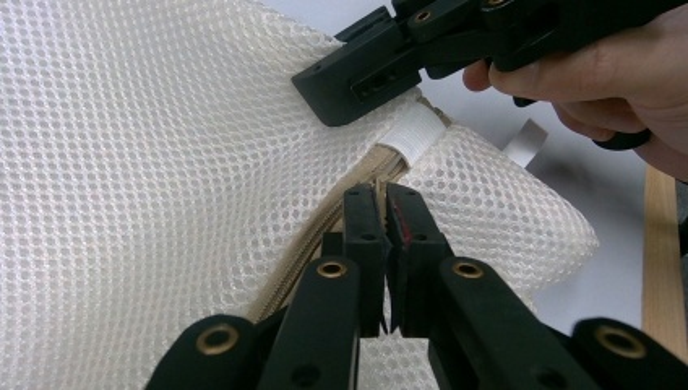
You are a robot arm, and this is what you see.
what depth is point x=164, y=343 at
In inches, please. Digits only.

4.8

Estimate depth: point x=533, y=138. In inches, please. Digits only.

8.2

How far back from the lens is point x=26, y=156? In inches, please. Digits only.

6.0

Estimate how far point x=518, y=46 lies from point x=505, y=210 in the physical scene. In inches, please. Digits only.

2.2

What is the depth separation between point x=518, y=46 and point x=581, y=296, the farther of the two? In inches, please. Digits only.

1.9

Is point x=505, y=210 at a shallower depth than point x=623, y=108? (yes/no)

Yes

